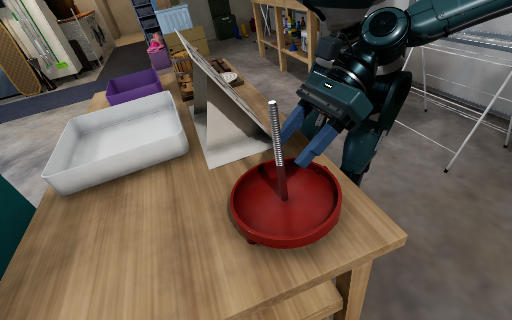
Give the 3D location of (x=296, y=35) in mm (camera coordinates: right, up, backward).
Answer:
(570, 1752, -3529)

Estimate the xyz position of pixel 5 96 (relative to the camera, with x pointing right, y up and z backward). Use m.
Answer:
(-4.476, 1.135, -4.481)

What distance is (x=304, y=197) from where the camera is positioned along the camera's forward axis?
46.0 centimetres

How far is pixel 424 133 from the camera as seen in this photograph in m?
1.865

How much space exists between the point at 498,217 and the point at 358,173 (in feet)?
3.121

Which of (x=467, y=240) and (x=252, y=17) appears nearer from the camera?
(x=467, y=240)

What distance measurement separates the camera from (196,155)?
689mm

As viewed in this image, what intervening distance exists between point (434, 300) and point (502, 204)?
0.715 meters

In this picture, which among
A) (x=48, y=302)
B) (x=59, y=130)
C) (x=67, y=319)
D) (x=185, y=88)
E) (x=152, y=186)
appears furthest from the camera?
(x=59, y=130)

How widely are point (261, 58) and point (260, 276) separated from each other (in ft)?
13.122

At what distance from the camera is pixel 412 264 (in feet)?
3.761

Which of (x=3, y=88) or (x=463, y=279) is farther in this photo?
(x=3, y=88)

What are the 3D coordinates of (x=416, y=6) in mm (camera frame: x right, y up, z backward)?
(211, 202, -330)

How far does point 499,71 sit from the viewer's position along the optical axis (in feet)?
5.808

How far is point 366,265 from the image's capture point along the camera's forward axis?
0.451 m

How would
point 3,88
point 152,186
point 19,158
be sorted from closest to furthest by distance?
point 152,186 < point 19,158 < point 3,88

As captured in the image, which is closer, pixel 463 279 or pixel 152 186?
pixel 152 186

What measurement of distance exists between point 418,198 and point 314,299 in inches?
46.86

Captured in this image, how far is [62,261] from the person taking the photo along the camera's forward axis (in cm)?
48.0

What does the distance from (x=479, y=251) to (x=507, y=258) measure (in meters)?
0.096

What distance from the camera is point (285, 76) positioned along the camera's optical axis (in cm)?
320.6

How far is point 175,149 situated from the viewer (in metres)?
0.677

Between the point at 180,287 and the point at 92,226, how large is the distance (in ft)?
0.906
